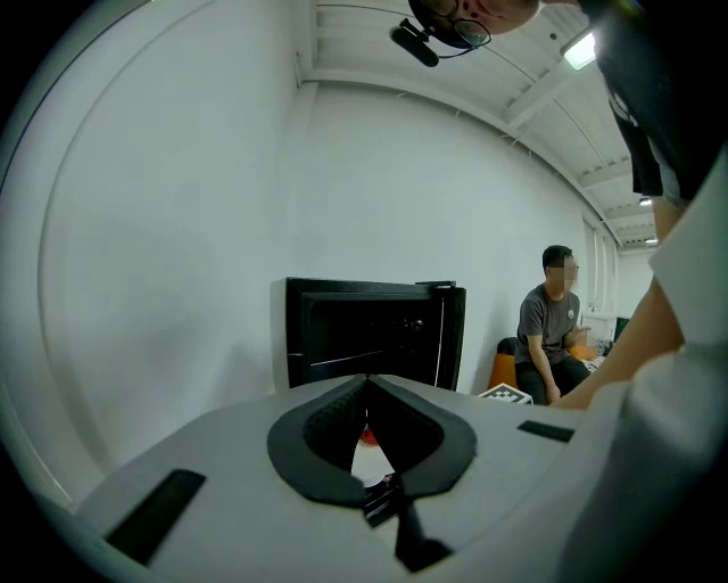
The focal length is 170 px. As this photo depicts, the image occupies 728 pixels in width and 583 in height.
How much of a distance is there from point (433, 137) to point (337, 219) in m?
1.088

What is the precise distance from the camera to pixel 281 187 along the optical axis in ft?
2.927

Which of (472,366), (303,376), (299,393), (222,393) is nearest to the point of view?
(299,393)

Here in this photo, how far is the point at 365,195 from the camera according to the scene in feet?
3.245

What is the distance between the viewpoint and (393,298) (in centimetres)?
32.9

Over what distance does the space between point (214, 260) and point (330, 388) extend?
0.676 meters

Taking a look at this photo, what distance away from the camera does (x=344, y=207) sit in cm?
97.0

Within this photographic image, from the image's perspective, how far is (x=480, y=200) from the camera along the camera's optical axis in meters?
1.131

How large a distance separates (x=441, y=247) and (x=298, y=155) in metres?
1.126

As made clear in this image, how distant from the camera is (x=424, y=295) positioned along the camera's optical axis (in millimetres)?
389

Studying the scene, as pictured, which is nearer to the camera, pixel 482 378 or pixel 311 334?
pixel 311 334

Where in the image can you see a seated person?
[552,323]

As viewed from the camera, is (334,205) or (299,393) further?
(334,205)

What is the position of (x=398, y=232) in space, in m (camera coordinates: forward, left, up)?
(1.029, -0.210, 0.363)

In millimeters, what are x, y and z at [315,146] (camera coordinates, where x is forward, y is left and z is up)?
(921, 326, 962)

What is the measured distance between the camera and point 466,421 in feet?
0.174

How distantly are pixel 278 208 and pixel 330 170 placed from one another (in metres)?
0.409

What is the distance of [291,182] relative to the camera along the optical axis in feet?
2.966
